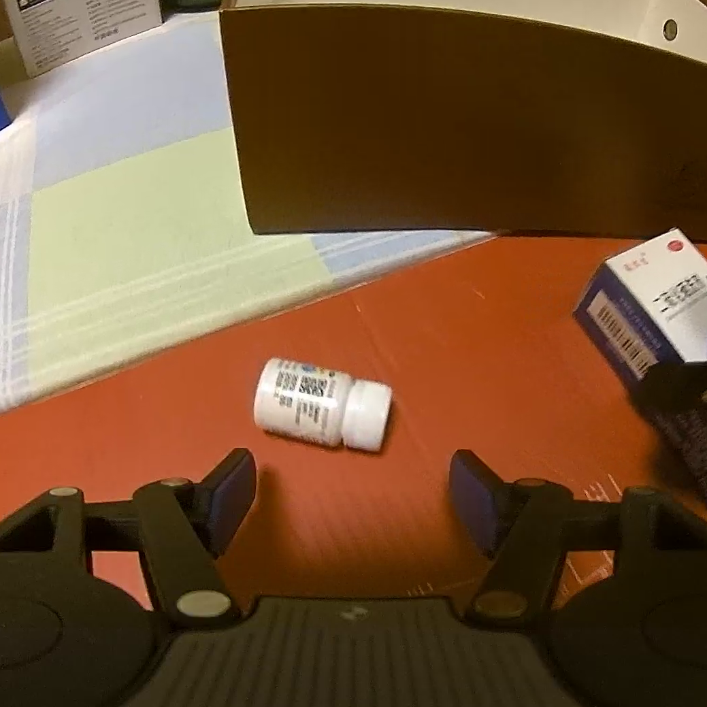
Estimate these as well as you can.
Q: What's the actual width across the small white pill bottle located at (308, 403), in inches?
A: approximately 1.1 inches
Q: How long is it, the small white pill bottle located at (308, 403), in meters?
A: approximately 0.047 meters
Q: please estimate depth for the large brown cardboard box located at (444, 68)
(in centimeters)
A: approximately 16.9 centimeters
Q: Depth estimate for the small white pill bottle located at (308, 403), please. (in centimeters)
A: approximately 17.6 centimeters
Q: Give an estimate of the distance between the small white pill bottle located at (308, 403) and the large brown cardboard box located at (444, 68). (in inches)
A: approximately 5.3 inches
